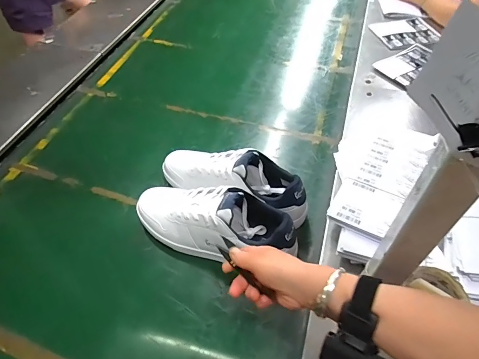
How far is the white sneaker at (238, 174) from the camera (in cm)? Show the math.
Opposite edges: (165, 156), (307, 204)
Real span across the line of sight: about 28.4 cm
Apparent span = sqrt((307 - 165)^2 + (204 - 156)^2) = 150 px
Focal length: about 330 px
Distance = focal length * real span / apparent span = 330 * 28.4 / 150 = 62.5 cm
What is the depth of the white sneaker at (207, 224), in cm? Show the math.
Opposite edges: (142, 224), (293, 222)
Real span across the line of sight: about 26.0 cm
Apparent span = sqrt((293 - 142)^2 + (224 - 222)^2) = 151 px
Distance = focal length * real span / apparent span = 330 * 26.0 / 151 = 56.8 cm
